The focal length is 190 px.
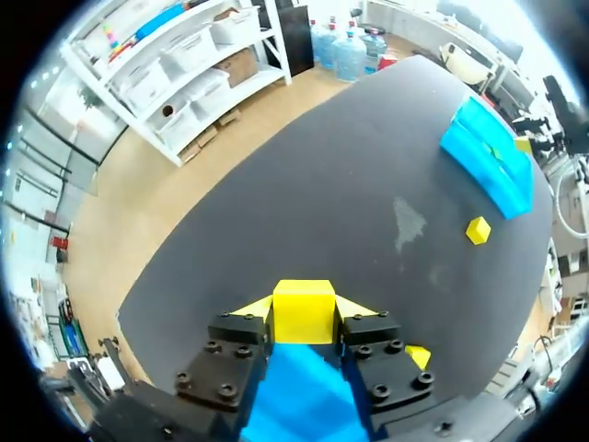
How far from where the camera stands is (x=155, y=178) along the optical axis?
1234 millimetres

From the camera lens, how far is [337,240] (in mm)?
256

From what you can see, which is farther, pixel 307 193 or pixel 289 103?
pixel 289 103

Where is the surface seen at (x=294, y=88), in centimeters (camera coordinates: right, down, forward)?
(-6.9, -111.6, 130.6)

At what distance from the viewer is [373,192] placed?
26.7cm

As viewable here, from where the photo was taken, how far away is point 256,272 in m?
0.256

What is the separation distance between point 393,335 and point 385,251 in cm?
19.3

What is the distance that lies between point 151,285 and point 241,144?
116.1 cm

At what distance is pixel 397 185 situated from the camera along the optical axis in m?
0.267

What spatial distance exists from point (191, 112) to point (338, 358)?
4.662 feet

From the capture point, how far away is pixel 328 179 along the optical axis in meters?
0.279

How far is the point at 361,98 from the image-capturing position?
0.319 m

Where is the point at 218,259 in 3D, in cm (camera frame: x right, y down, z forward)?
(-12.6, 5.1, 26.6)

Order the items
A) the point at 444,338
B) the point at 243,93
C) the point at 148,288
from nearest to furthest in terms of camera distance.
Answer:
the point at 444,338 → the point at 148,288 → the point at 243,93

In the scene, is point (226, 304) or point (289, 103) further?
point (289, 103)

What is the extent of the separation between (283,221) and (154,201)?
1472 mm

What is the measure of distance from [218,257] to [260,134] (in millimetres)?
1165

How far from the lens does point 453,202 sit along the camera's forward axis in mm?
250

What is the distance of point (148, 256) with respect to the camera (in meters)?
1.079

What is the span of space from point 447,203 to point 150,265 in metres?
0.534

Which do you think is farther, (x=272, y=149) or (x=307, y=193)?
(x=272, y=149)

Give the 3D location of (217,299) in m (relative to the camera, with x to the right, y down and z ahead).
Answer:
(-0.126, 0.110, 0.251)

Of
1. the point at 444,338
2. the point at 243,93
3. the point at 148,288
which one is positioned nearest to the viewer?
the point at 444,338
